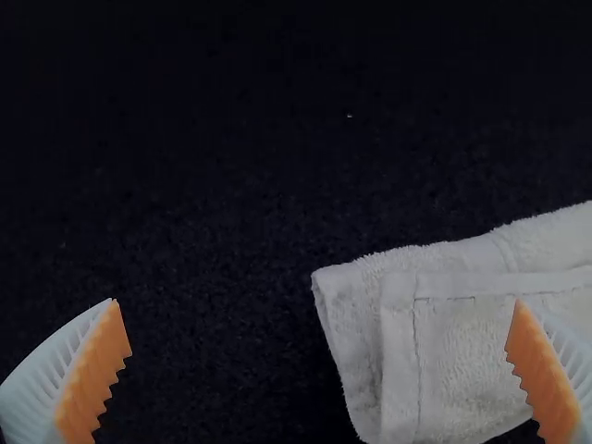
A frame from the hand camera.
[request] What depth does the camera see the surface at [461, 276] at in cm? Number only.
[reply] 20.2
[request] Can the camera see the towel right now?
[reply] Yes
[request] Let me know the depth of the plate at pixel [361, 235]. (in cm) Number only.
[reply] Not found
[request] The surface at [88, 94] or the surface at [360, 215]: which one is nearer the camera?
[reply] surface at [360, 215]
